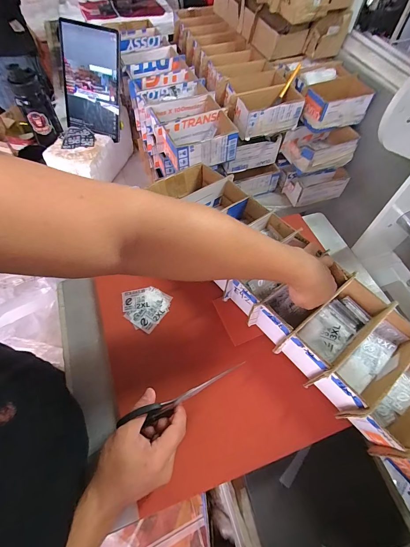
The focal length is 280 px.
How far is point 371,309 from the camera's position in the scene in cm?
44.9

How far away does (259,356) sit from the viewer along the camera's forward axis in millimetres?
454

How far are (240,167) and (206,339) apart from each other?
0.511 m

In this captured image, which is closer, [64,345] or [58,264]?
[58,264]

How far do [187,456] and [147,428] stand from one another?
68 mm

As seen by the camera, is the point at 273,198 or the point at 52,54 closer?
the point at 273,198

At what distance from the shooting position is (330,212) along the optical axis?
34.48 inches

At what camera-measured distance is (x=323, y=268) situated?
0.391 meters

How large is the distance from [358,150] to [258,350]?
0.682 m

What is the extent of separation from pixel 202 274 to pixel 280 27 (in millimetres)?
865

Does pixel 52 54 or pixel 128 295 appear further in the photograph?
pixel 52 54

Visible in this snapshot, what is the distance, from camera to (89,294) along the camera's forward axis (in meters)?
0.525

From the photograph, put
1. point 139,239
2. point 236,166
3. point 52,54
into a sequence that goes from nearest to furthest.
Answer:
1. point 139,239
2. point 236,166
3. point 52,54

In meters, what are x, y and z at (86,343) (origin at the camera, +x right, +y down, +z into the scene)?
(-0.206, 0.122, 0.478)

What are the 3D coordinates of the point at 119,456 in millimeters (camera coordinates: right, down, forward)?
(-100, 214, 324)

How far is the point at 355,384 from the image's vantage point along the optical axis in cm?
40.7

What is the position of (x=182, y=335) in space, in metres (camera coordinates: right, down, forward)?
(-0.039, 0.104, 0.470)

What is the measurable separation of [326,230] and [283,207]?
0.214 meters

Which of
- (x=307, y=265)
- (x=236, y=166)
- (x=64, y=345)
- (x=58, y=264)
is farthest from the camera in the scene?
(x=236, y=166)

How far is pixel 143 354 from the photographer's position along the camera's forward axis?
461 mm

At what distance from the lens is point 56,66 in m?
1.341

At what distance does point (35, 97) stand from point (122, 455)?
2.668 ft

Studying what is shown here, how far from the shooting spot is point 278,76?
75.4 centimetres
